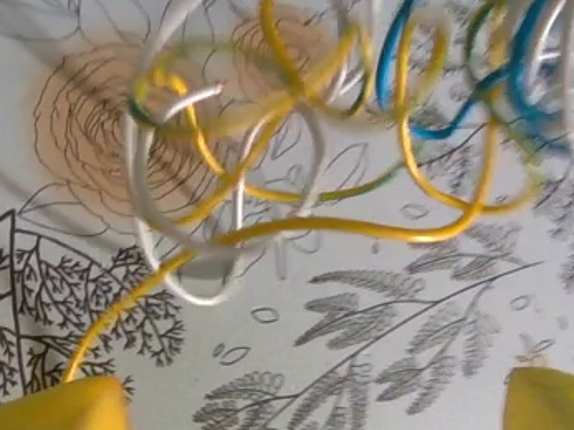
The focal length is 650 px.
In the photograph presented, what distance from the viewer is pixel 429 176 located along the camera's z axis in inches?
6.38

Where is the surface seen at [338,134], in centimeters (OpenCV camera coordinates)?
(1.2, -1.9, 15.4)

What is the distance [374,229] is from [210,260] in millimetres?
39

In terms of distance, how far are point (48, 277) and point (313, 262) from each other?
54 mm

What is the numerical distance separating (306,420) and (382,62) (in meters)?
0.09

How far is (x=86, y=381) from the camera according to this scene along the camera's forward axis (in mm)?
89

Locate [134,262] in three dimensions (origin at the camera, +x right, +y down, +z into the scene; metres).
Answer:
(-0.029, 0.009, 0.125)

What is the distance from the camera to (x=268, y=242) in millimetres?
137

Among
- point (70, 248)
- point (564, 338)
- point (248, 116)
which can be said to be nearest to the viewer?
point (70, 248)

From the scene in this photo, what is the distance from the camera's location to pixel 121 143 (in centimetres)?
13.0

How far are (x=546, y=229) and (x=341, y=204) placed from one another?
65 mm

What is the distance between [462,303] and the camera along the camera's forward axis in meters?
0.16

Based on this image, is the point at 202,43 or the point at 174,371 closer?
the point at 174,371

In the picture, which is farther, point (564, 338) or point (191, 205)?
point (564, 338)

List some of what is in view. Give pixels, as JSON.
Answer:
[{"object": "yellow strand", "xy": [315, 227]}]

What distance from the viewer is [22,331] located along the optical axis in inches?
4.47

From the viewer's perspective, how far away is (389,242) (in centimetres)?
15.2

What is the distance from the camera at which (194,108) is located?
0.458ft
